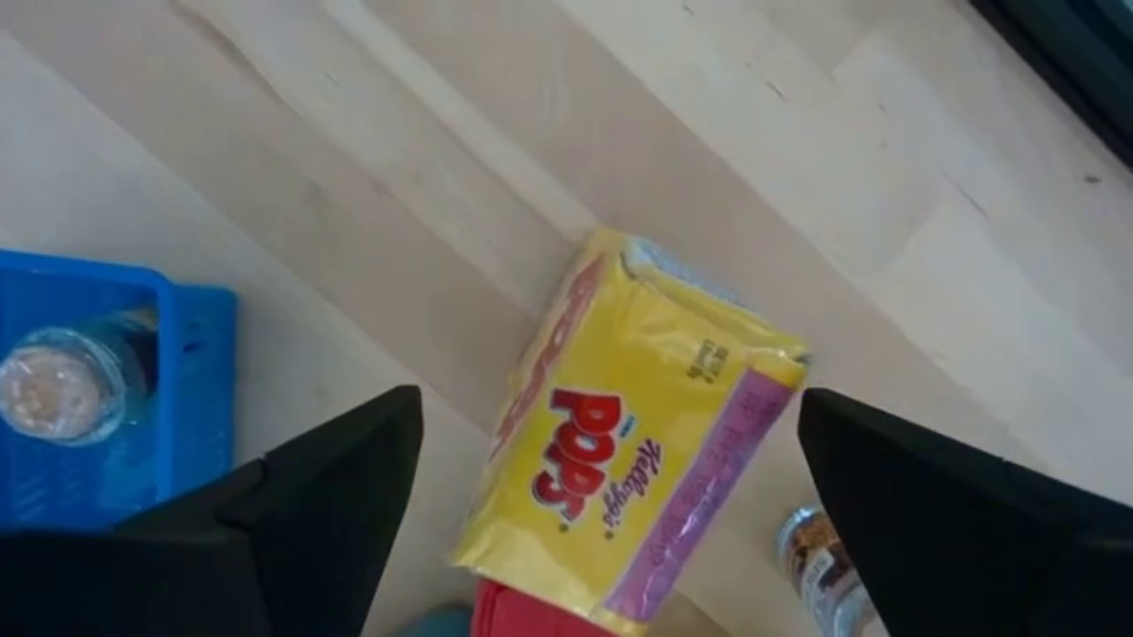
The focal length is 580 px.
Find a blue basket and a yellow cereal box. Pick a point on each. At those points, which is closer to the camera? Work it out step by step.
Blue basket: pixel (73, 487), depth ≈ 23.6 cm
Yellow cereal box: pixel (659, 379), depth ≈ 10.2 cm
Comparison: 10.2 < 23.6
Closer to the camera: yellow cereal box
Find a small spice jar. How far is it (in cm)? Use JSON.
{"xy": [816, 563], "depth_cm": 21.3}
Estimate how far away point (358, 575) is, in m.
0.08
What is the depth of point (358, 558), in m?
0.08
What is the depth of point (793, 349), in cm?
10.4
